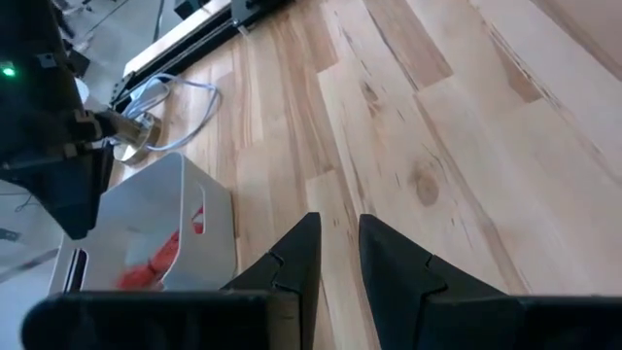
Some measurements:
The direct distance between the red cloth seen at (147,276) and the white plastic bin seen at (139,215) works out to 3.1 inches.
